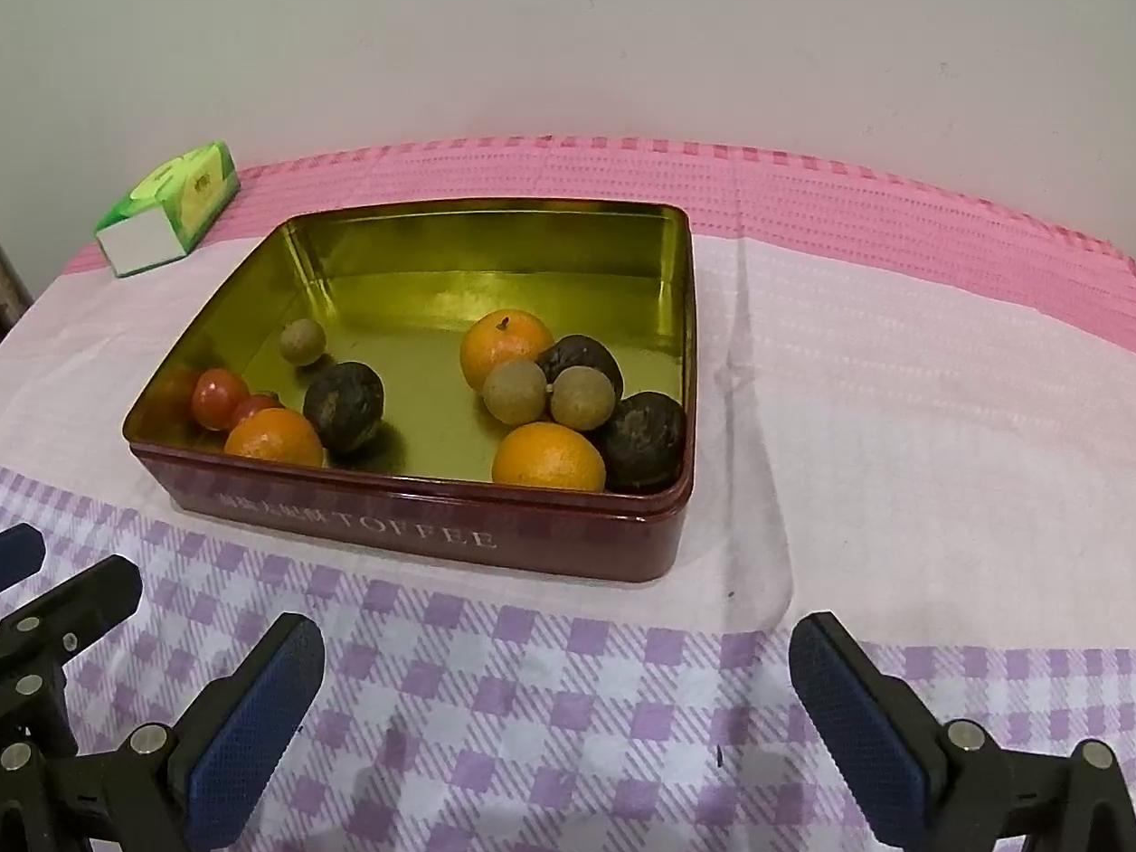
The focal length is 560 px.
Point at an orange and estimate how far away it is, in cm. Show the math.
Position in the image: (542, 451)
Endpoints: (497, 451), (601, 459)
Size in the image = √((601 − 497)² + (459 − 451)²) = 104 px
Physical size ≈ 3.6 cm
Distance from the camera = focal length × physical size ÷ size in the image = 560 × 3.6 ÷ 104 = 19.4 cm
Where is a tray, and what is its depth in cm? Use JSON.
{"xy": [396, 280], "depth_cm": 31.1}
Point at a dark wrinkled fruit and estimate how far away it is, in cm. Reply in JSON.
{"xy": [345, 394], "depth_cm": 21.7}
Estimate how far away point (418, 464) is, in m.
0.228
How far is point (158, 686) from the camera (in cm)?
16.9
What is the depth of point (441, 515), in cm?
17.3
